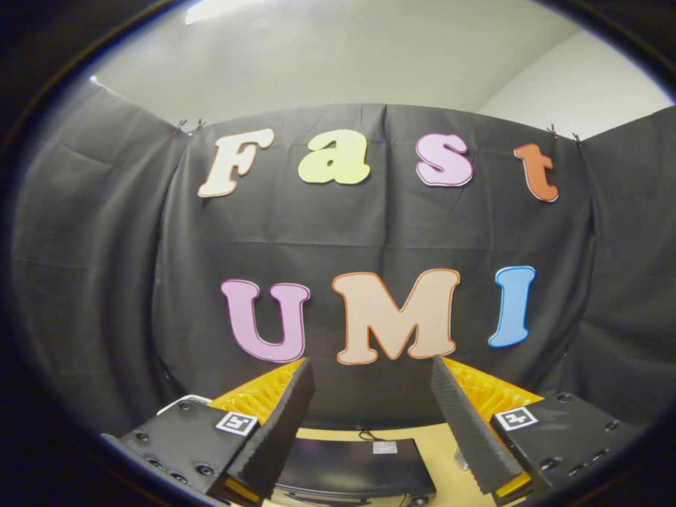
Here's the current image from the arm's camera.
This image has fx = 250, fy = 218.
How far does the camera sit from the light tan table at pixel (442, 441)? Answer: around 0.488m
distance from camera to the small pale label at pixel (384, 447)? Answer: around 0.450m
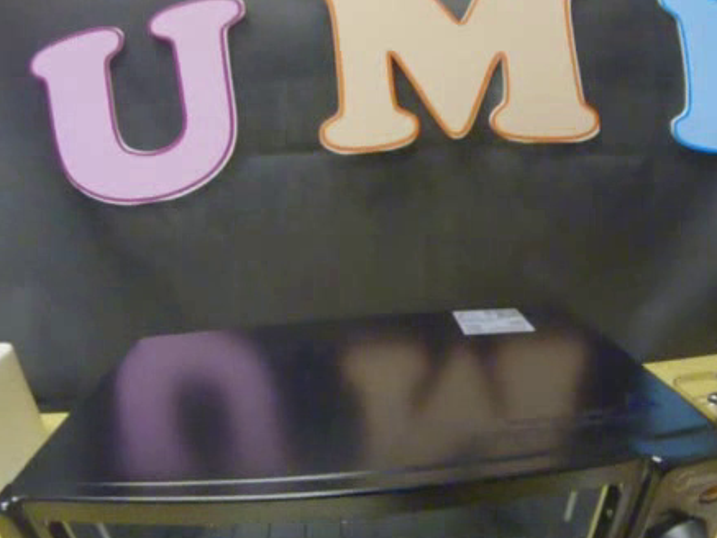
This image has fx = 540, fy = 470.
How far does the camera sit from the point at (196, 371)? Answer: around 0.287m
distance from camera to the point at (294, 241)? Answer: around 0.645m
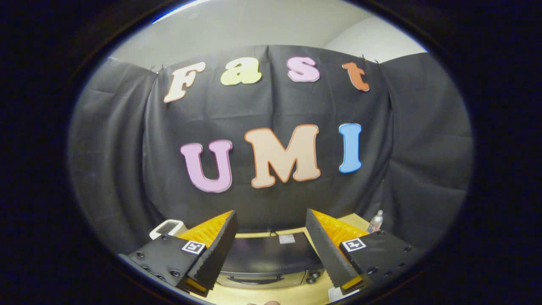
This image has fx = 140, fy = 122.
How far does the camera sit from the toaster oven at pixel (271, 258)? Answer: around 0.404m
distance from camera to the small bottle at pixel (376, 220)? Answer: around 0.429m
